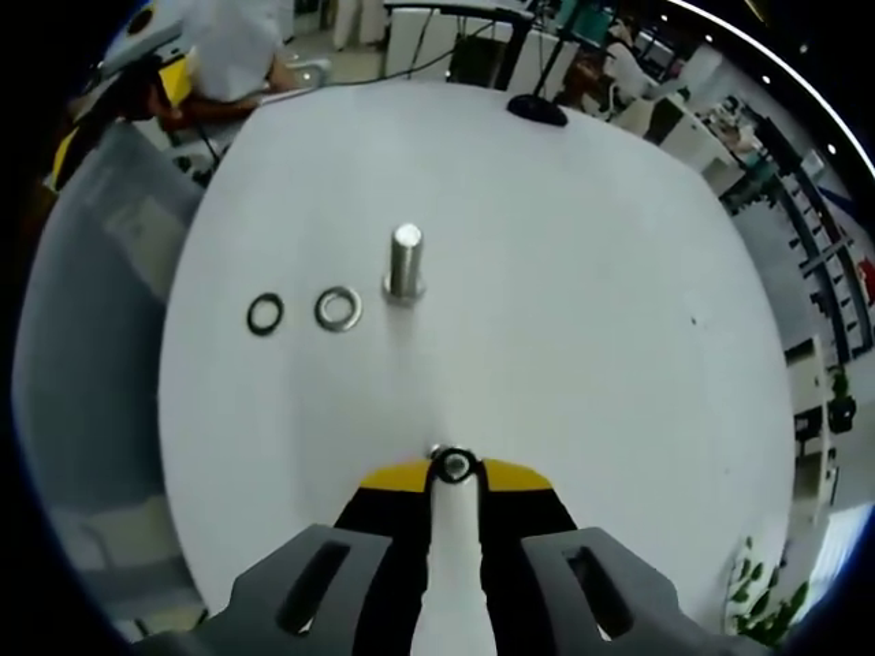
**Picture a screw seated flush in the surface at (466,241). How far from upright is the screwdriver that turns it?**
Roughly 0°.

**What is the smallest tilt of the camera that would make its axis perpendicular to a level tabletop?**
Roughly 22°.

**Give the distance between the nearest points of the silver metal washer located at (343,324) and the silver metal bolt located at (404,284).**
Roughly 1.9 centimetres.

